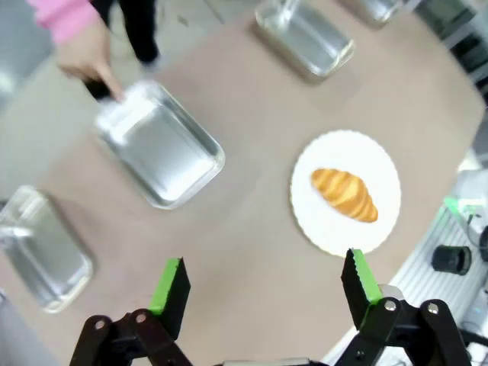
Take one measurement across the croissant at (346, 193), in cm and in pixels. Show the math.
True size ≈ 6.3 cm
Endpoints: (336, 208), (358, 177)
Size in the image = √((358 − 336)² + (208 − 177)²) = 38 px
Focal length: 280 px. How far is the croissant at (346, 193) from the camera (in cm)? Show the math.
Distance = focal length × true size ÷ size in the image = 280 × 6.3 ÷ 38 = 46.4 cm
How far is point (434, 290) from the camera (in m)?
0.644
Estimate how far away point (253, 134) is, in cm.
46.6
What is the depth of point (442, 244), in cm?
66.2
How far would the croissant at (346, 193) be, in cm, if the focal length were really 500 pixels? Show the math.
Distance = focal length × true size ÷ size in the image = 500 × 6.3 ÷ 38 = 82.9 cm
